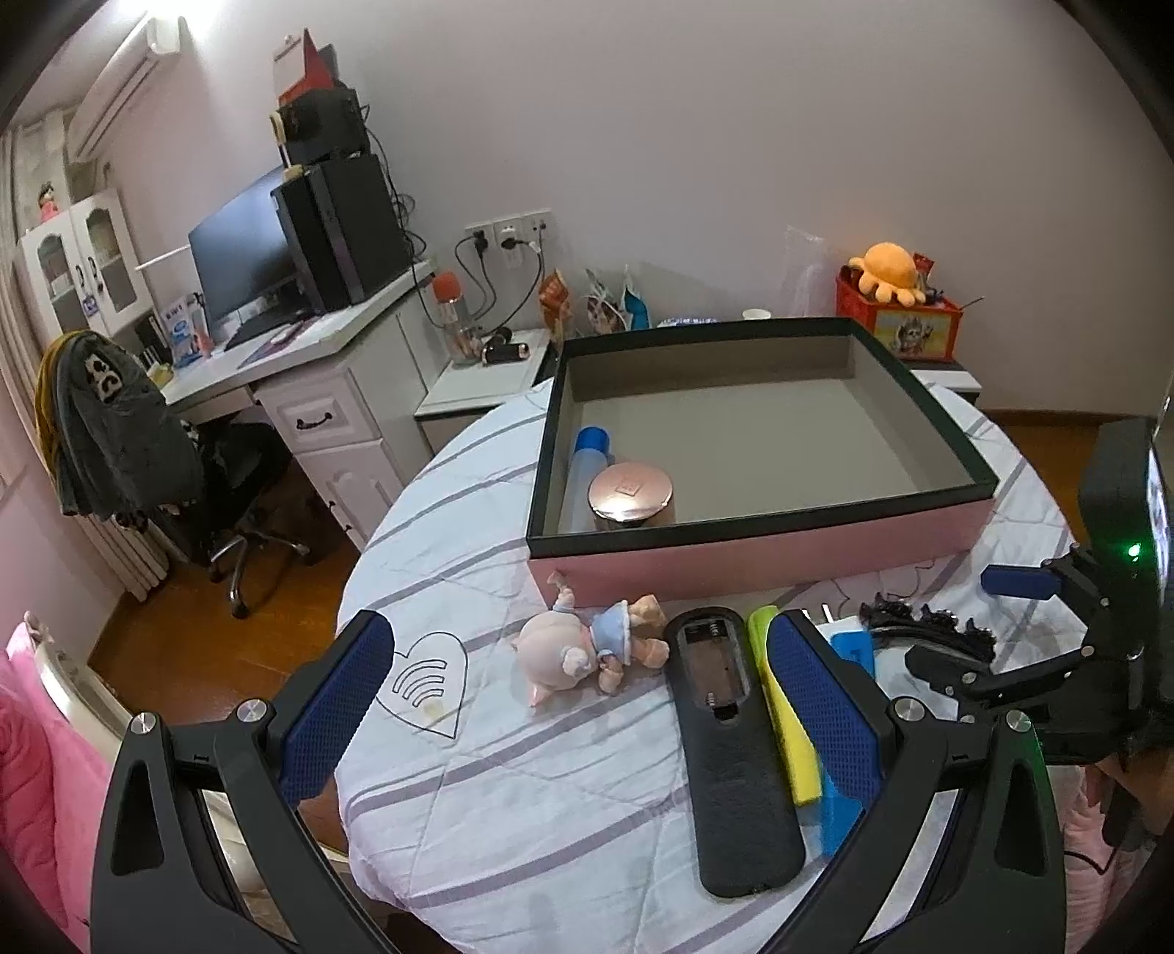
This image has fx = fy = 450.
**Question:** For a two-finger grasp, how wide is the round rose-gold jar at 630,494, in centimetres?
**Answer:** About 4.4 centimetres

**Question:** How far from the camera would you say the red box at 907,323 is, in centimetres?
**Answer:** About 86.4 centimetres

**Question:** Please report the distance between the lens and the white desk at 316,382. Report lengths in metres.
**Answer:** About 0.829 metres

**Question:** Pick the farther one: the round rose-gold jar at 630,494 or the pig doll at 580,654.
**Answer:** The round rose-gold jar

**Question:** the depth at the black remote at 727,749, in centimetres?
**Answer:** About 16.7 centimetres

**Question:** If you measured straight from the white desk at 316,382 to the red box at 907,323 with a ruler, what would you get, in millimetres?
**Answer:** About 1398 millimetres

